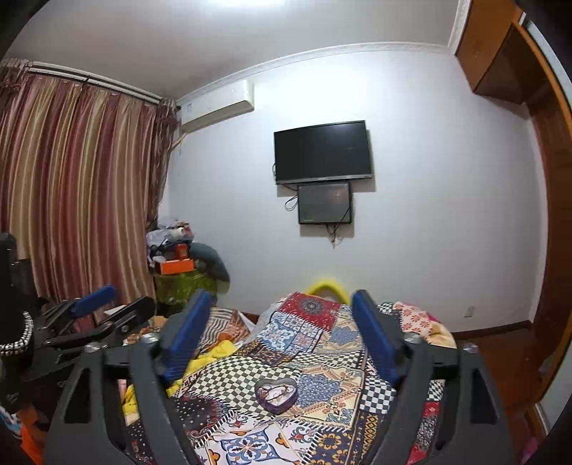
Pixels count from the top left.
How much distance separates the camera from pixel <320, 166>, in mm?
I'd estimate 1517 mm.
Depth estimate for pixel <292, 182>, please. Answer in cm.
It's roughly 161.7 cm from the lens.
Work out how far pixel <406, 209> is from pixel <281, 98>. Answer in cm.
Roughly 136.5 cm.
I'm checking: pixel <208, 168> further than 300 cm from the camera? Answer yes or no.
no
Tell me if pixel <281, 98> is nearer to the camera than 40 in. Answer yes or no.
no
